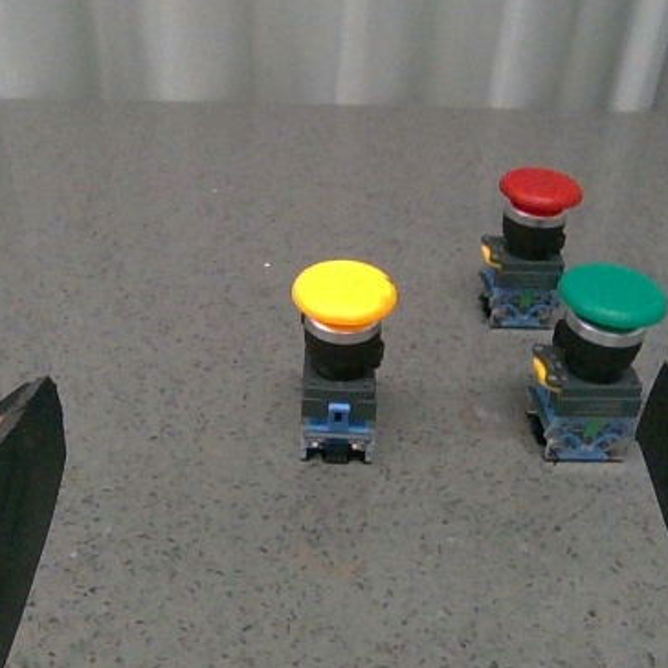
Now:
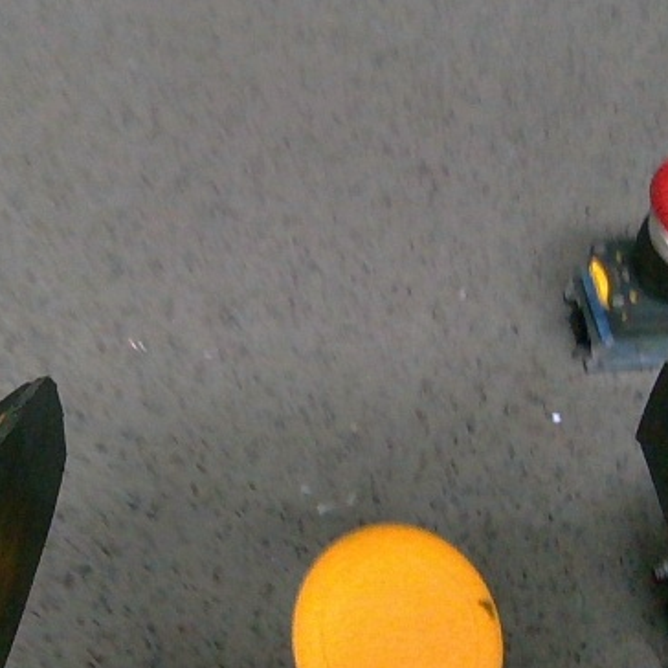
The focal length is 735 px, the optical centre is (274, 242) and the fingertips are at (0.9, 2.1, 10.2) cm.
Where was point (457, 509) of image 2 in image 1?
[401, 379]
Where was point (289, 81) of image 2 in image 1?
[312, 202]
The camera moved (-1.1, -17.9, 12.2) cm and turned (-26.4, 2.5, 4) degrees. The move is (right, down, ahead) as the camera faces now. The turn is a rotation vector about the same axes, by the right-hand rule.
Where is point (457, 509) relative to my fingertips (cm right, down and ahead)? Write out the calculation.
In image 1: (401, 379)
Lens distortion: small
Corrected for the turn = (401, 379) rotated by (26.4, -2.5, -4) degrees = (368, 25)
Parallax in y = 25 - 509 = -484 px
Pixels from centre = 25 - 242 = -217 px
Depth = (focal length * move down - pixels from centre * move ahead) / parallax = (735 * (-17.9) - (-217) * 12.2) / (-484) = (-13156.5 - (-2647.4)) / (-484) = -10509.1 / (-484) = 21.7 cm
Right of the camera = (x - centre x) * depth / focal length = (457 - 274) * 21.7 / 735 = 5.4 cm
Down from the camera = (y - centre y) * depth / focal length = (509 - 242) * 21.7 / 735 = 7.9 cm
From the fingertips = (right, down, depth) - fingertips = (5.4, 7.9, 21.7) - (0.9, 2.1, 10.2) = (4.5, 5.8, 11.5) cm
Between the fingers? no
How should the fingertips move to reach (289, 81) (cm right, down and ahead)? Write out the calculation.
In image 1: (312, 202)
Lens distortion: small
Corrected for the turn = (312, 202) rotated by (26.4, -2.5, -4) degrees = (266, -175)
Parallax in y = -175 - 81 = -256 px
Pixels from centre = -175 - 242 = -417 px
Depth = (focal length * move down - pixels from centre * move ahead) / parallax = (735 * (-17.9) - (-417) * 12.2) / (-256) = (-13156.5 - (-5087.4)) / (-256) = -8069.1 / (-256) = 31.5 cm
Right of the camera = (x - centre x) * depth / focal length = (289 - 274) * 31.5 / 735 = 0.6 cm
Down from the camera = (y - centre y) * depth / focal length = (81 - 242) * 31.5 / 735 = -6.9 cm
From the fingertips = (right, down, depth) - fingertips = (0.6, -6.9, 31.5) - (0.9, 2.1, 10.2) = (-0.3, -9.0, 21.3) cm
Between the fingers? no
